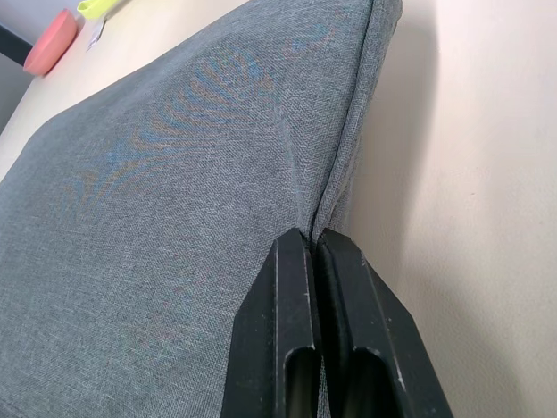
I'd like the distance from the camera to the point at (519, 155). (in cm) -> 11.5 centimeters.
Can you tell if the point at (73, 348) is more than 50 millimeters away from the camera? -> Yes.
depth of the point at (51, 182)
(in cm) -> 18.3 centimeters.
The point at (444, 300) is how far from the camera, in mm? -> 108 millimeters.
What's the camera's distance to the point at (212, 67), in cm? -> 14.0 centimeters.
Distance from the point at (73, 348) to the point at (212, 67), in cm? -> 11.8 centimeters.
